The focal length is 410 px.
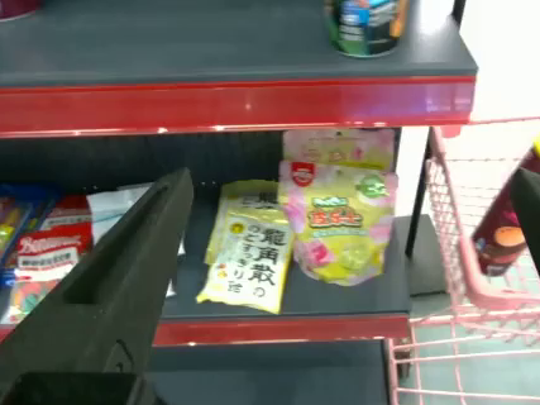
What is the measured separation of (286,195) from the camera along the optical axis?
611mm

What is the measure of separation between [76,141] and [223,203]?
0.294m

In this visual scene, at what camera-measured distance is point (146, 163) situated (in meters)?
0.835

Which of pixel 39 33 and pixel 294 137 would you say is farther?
pixel 294 137

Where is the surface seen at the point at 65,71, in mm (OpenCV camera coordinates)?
(-169, -109, 365)

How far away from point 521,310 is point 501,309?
4.5cm

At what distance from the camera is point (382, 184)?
55.9cm

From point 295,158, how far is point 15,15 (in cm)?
37.8

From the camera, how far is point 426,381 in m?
1.002

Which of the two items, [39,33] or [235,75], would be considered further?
[39,33]

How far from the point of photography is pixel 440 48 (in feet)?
1.098

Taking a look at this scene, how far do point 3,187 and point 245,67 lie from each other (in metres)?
0.728

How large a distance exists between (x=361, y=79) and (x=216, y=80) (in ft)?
0.383

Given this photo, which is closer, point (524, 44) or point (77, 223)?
point (77, 223)

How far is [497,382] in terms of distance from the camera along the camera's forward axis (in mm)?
977

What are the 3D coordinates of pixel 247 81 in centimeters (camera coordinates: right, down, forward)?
(-1.7, -9.7, 33.9)

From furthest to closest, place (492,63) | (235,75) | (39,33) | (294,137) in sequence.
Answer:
(492,63), (294,137), (39,33), (235,75)

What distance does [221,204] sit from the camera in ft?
2.598

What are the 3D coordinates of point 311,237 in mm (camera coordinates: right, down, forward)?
(65, 54, 628)

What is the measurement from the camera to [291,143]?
2.096ft

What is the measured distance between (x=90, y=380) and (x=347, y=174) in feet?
1.751

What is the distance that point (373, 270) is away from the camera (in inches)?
25.85

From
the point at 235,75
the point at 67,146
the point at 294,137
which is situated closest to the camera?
the point at 235,75
